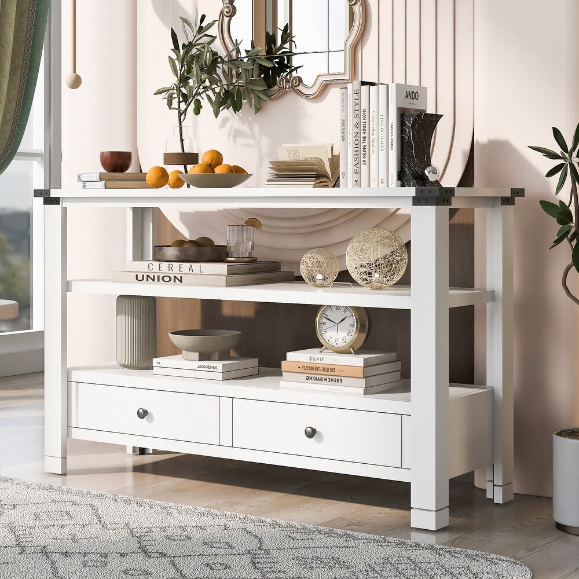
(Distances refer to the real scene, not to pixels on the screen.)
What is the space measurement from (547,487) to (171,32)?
2036 mm

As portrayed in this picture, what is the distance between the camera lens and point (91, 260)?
18.3ft

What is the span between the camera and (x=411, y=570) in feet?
10.9

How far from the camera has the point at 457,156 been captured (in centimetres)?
451

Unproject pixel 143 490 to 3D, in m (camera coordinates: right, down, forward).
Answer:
(-0.43, 0.60, 4.44)

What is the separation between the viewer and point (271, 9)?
196 inches

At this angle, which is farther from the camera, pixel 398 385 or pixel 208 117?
pixel 208 117

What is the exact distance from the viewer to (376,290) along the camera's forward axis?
13.8ft

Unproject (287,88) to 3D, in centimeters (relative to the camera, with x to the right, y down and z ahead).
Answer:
(-1, -67, 499)

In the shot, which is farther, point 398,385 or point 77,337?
point 77,337

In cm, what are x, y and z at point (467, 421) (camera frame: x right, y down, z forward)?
(49, 36, 409)

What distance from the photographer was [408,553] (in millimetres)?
3489

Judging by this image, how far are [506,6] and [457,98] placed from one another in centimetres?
32

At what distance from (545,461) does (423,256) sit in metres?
0.96

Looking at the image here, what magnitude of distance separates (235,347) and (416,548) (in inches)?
75.6

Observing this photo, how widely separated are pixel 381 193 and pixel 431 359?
0.45m

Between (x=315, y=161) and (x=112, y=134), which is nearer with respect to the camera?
(x=315, y=161)

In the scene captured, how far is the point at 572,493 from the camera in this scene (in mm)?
3785

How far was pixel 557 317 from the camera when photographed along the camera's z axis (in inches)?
171

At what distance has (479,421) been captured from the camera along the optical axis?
419 centimetres

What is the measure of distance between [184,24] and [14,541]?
2290 mm
